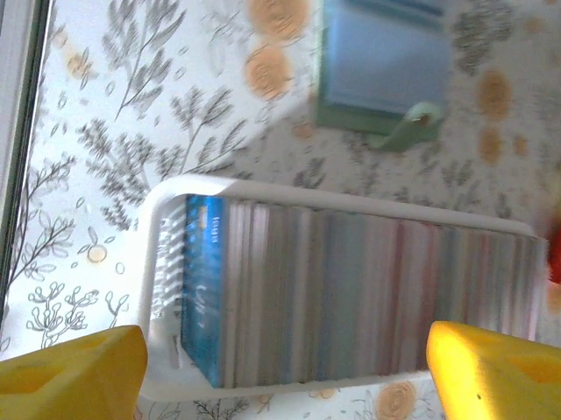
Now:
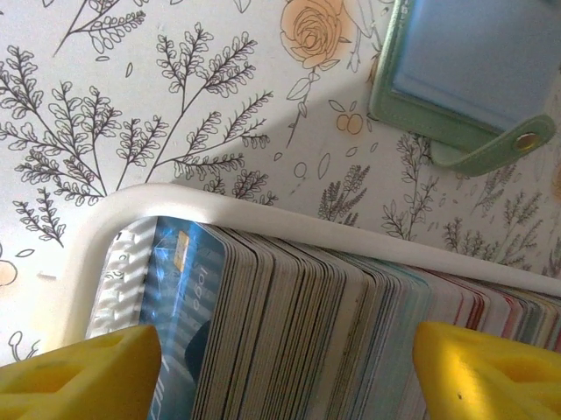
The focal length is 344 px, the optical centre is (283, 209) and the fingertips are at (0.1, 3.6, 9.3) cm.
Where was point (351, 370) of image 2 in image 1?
[315, 272]
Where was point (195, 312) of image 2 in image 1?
[214, 254]
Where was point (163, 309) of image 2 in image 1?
[196, 260]
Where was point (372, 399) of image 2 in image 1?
[336, 292]
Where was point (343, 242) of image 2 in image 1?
[300, 199]
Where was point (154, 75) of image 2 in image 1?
[171, 122]
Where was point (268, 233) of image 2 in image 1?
[252, 197]
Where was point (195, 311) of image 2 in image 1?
[214, 254]
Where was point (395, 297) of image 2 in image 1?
[336, 224]
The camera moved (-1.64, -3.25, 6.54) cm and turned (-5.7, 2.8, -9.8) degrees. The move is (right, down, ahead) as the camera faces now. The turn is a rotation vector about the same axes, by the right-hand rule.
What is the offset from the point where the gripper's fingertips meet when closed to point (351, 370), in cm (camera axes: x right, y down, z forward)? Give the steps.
In image 1: (315, 272)
Lens distortion: small
Without the rotation = (315, 272) rotated by (5.7, -2.8, 9.8) degrees = (290, 240)
Disparity in y = 240 - 370 = -130 px
Pixels from centre = 240 - 209 = 31 px
Depth = (focal length · move down - pixels from centre · move ahead) / disparity = (344 · (-3.25) - 31 · 6.54) / (-130) = (-1118 - 202.74) / (-130) = -1320.74 / (-130) = 10.2 cm
Right of the camera = (x - centre x) · depth / focal length = (351 - 283) · 10.2 / 344 = 2.0 cm
Down from the camera = (y - centre y) · depth / focal length = (370 - 209) · 10.2 / 344 = 4.8 cm
Offset = (right, down, depth) - fingertips = (2.0, 4.8, 10.2) - (0.1, 3.6, 9.3) = (1.9, 1.2, 0.9) cm
Is that point where the fingertips would close? maybe
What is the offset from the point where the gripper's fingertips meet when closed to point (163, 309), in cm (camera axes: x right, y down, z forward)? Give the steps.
In image 1: (196, 260)
Lens distortion: small
Without the rotation = (196, 260) rotated by (5.7, -2.8, 9.8) degrees = (174, 209)
Disparity in y = 209 - 309 = -100 px
Pixels from centre = 209 - 209 = 0 px
Depth = (focal length · move down - pixels from centre · move ahead) / disparity = (344 · (-3.25) - 0 · 6.54) / (-100) = (-1118 - 0) / (-100) = -1118 / (-100) = 11.2 cm
Right of the camera = (x - centre x) · depth / focal length = (163 - 283) · 11.2 / 344 = -3.9 cm
Down from the camera = (y - centre y) · depth / focal length = (309 - 209) · 11.2 / 344 = 3.3 cm
Offset = (right, down, depth) - fingertips = (-3.9, 3.3, 11.2) - (0.1, 3.6, 9.3) = (-4.0, -0.3, 1.9) cm
Is that point where the fingertips would close? no
